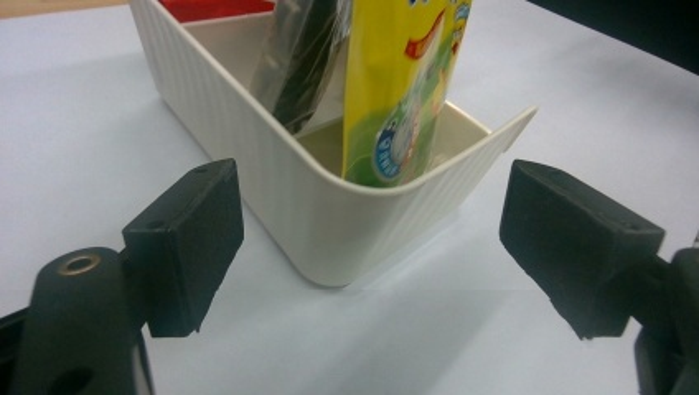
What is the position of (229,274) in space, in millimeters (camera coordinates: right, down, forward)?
(-61, 39, 183)

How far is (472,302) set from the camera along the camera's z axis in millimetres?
196

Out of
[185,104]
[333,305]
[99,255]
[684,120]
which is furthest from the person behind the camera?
[684,120]

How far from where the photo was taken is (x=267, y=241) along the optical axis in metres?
0.200

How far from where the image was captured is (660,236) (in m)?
0.069

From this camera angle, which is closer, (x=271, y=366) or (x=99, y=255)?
(x=99, y=255)

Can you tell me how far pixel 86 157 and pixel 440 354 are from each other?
0.235m

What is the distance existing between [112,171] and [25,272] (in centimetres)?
7.0

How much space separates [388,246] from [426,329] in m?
0.049

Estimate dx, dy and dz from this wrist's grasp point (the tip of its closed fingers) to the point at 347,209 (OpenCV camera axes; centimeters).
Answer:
(-0.6, 0.9, 1.6)

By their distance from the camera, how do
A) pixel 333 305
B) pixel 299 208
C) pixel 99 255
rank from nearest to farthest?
1. pixel 99 255
2. pixel 299 208
3. pixel 333 305

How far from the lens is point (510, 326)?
0.190 metres

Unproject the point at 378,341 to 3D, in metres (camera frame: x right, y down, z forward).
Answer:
(0.014, 0.070, 0.173)

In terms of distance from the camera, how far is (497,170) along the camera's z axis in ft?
0.912

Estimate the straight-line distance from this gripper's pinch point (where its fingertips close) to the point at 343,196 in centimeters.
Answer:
1.3

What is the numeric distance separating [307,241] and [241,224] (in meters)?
0.056

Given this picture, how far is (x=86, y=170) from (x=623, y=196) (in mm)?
385

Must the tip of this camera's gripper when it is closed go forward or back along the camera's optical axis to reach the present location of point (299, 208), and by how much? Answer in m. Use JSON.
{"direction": "forward", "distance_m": 0.037}

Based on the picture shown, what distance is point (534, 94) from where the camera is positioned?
37.5 cm

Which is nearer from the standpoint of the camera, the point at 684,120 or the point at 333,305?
the point at 333,305

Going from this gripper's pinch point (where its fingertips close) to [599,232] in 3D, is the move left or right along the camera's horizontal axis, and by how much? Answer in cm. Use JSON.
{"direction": "right", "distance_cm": 4.6}

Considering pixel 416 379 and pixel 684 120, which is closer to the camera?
pixel 416 379

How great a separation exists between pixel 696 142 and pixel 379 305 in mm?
403

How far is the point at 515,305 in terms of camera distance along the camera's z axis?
0.654ft

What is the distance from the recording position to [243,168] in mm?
178

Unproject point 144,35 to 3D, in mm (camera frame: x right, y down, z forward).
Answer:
(-126, -100, 218)

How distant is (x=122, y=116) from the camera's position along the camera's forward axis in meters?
0.249
